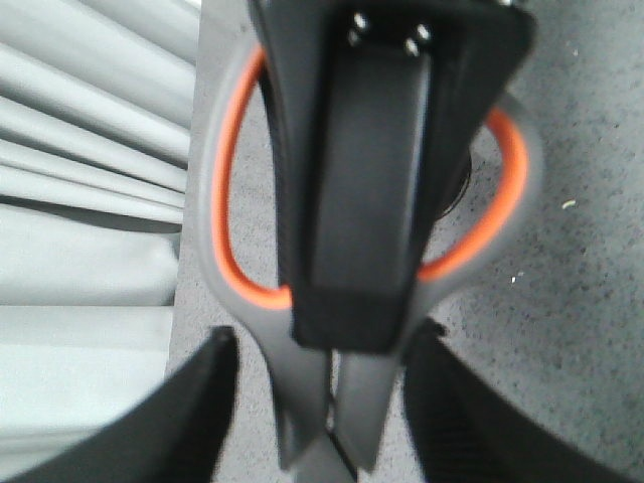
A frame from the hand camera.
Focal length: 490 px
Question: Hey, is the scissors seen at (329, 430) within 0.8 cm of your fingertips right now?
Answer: Nope.

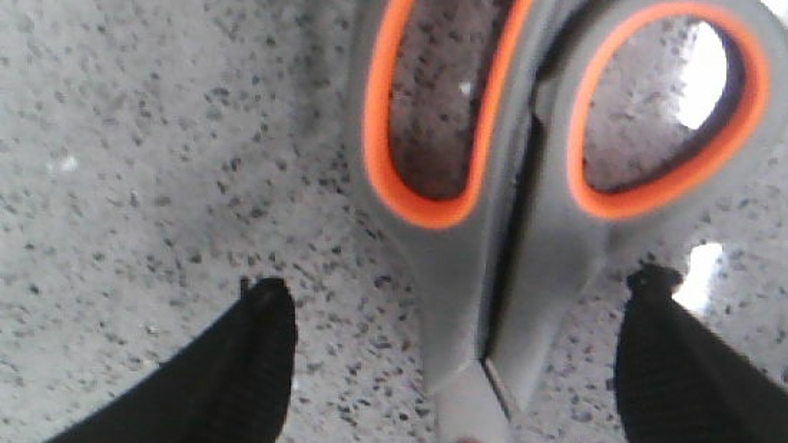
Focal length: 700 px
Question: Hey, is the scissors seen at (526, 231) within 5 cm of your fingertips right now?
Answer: Yep.

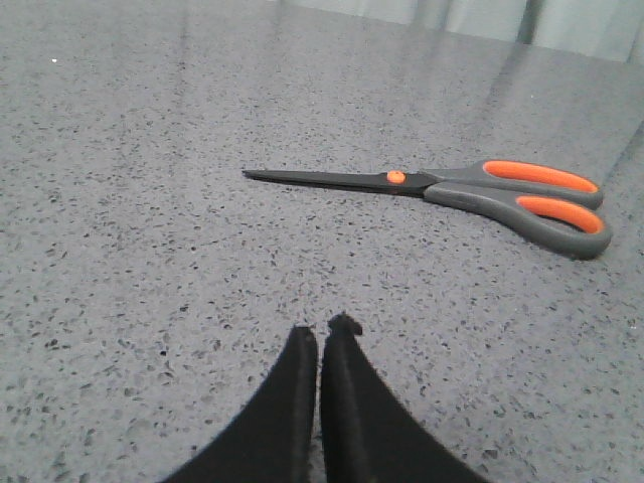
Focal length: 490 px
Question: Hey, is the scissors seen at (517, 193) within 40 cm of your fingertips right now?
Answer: Yep.

